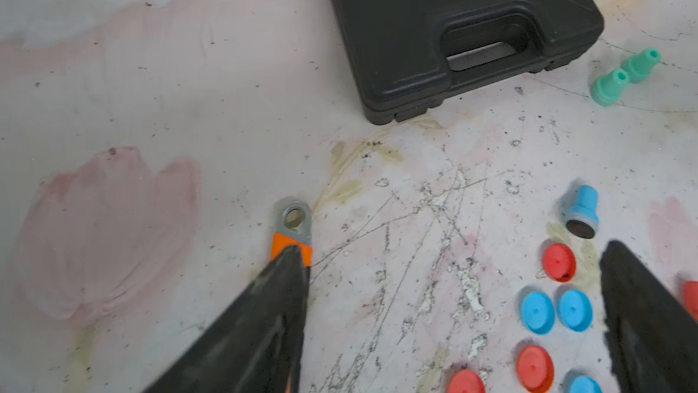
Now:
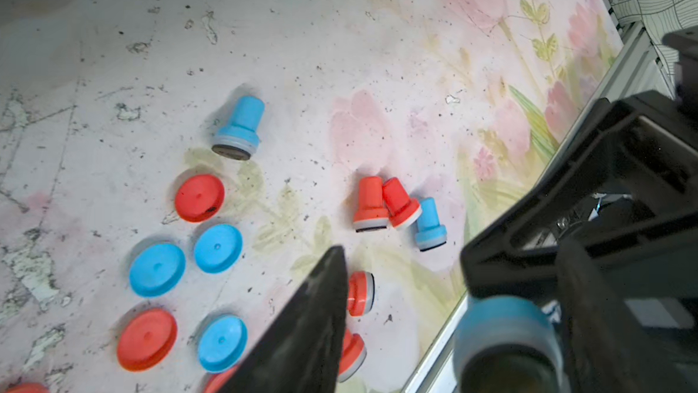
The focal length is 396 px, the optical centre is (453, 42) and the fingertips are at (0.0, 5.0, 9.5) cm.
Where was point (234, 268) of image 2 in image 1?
[586, 334]
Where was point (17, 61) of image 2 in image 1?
[460, 146]
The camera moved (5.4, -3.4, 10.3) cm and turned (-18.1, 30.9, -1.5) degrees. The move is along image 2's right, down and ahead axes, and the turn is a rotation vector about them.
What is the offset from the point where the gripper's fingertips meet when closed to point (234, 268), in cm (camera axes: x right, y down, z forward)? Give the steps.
Same point in image 1: (586, 334)
Lens distortion: small
With the camera's turn undone = (586, 334) rotated by (18.1, -30.9, 1.5) degrees = (356, 168)
Parallax in x = 356 − 234 = 122 px
Pixels from centre = 356 − 453 = -97 px
Depth = (focal length × move right − pixels from centre × move ahead) ÷ parallax = (396 × 5.4 − (-97) × 10.3) ÷ 122 = (2138.4 − (-999.1)) ÷ 122 = 3137.5 ÷ 122 = 25.7 cm
Right of the camera ≈ -14.2 cm
Down from the camera ≈ 13.8 cm
From the fingertips = (right, down, depth) − fingertips = (-14.2, 13.8, 25.7) − (0.0, 5.0, 9.5) = (-14.2, 8.8, 16.2) cm
If I closed now, would that point be between the fingertips? no
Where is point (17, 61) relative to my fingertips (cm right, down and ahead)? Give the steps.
Same point in image 1: (460, 146)
Lens distortion: small
With the camera's turn undone = (460, 146) rotated by (18.1, -30.9, 1.5) degrees = (226, 18)
Parallax in x = 226 − 17 = 209 px
Pixels from centre = 226 − 453 = -227 px
Depth = (focal length × move right − pixels from centre × move ahead) ÷ parallax = (396 × 5.4 − (-227) × 10.3) ÷ 209 = (2138.4 − (-2338.1)) ÷ 209 = 4476.5 ÷ 209 = 21.4 cm
Right of the camera = (x − centre x) × depth ÷ focal length = (17 − 453) × 21.4 ÷ 396 = -23.6 cm
Down from the camera = (y − centre y) × depth ÷ focal length = (61 − 42) × 21.4 ÷ 396 = 1.0 cm
From the fingertips = (right, down, depth) − fingertips = (-23.6, 1.0, 21.4) − (0.0, 5.0, 9.5) = (-23.6, -4.0, 11.9) cm
If I closed now, would that point be between the fingertips? no
